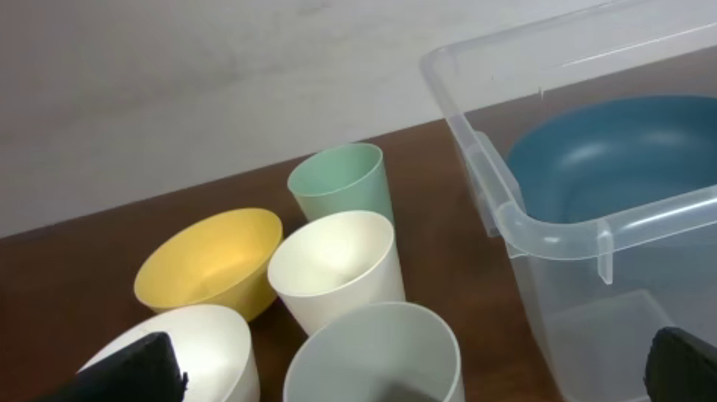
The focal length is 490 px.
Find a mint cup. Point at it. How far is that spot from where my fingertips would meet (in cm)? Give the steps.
Where the fingertips would meet: at (414, 357), depth ≈ 9.5 cm
Mint cup: at (335, 174), depth ≈ 40.1 cm
Ahead = object depth - fingertip depth = 40.1 - 9.5 = 30.6 cm
Right of the fingertips ≈ -6.8 cm
Down from the fingertips ≈ -4.2 cm
Distance = √(ahead² + right² + down²) = √(30.6² + (-6.8)² + (-4.2)²) = 31.6 cm
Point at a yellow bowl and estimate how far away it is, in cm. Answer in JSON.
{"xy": [203, 268], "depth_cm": 43.0}
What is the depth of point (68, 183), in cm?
61.0
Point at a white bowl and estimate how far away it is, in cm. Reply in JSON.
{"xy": [207, 328], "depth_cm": 32.7}
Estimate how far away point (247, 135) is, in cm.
60.5
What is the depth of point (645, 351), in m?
0.222
